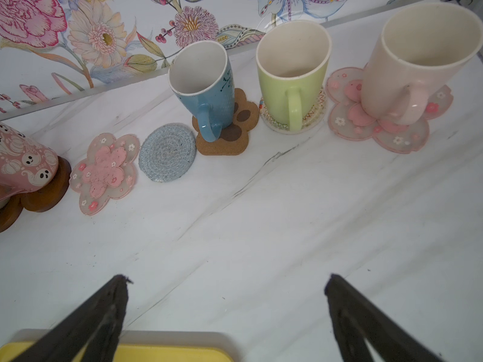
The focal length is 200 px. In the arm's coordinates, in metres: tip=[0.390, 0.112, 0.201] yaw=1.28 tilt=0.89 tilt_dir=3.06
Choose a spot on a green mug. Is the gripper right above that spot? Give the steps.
Green mug: at (293, 49)
Going straight down, the gripper lands at: (259, 270)
Error right in the image ≈ 0.070 m
Error up in the image ≈ 0.246 m
Image right, in the arm's axes = (cos(yaw), sin(yaw)) = (cos(1.28), sin(1.28)) = (0.287, 0.958)
Image up, in the arm's axes = (-sin(yaw), cos(yaw)) = (-0.958, 0.287)
Move = error right × image right + error up × image up = 0.070 × (0.287, 0.958) + 0.246 × (-0.958, 0.287) = (-0.216, 0.138) m
New position = tip + move = (0.390, 0.112) + (-0.216, 0.138) = (0.174, 0.250) m
Distance to move = √((-0.216)² + 0.138²) = 0.256 m
Lined up (within 0.02 m)? 0.256 ≥ 0.02, so no
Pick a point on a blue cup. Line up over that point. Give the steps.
Blue cup: at (200, 80)
Going straight down, the gripper lands at: (259, 270)
Error right in the image ≈ -0.061 m
Error up in the image ≈ 0.239 m
Image right, in the arm's axes = (cos(yaw), sin(yaw)) = (cos(1.28), sin(1.28)) = (0.287, 0.958)
Image up, in the arm's axes = (-sin(yaw), cos(yaw)) = (-0.958, 0.287)
Move = error right × image right + error up × image up = -0.061 × (0.287, 0.958) + 0.239 × (-0.958, 0.287) = (-0.246, 0.010) m
New position = tip + move = (0.390, 0.112) + (-0.246, 0.010) = (0.144, 0.122) m
Distance to move = √((-0.246)² + 0.010²) = 0.246 m
Lined up to begin with (within 0.02 m)? 0.246 ≥ 0.02, so no
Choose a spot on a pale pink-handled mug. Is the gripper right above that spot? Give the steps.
Pale pink-handled mug: at (432, 36)
Going straight down, the gripper lands at: (259, 270)
Error right in the image ≈ 0.213 m
Error up in the image ≈ 0.222 m
Image right, in the arm's axes = (cos(yaw), sin(yaw)) = (cos(1.28), sin(1.28)) = (0.287, 0.958)
Image up, in the arm's axes = (-sin(yaw), cos(yaw)) = (-0.958, 0.287)
Move = error right × image right + error up × image up = 0.213 × (0.287, 0.958) + 0.222 × (-0.958, 0.287) = (-0.152, 0.268) m
New position = tip + move = (0.390, 0.112) + (-0.152, 0.268) = (0.238, 0.380) m
Distance to move = √((-0.152)² + 0.268²) = 0.308 m
Lined up (within 0.02 m)? 0.308 ≥ 0.02, so no
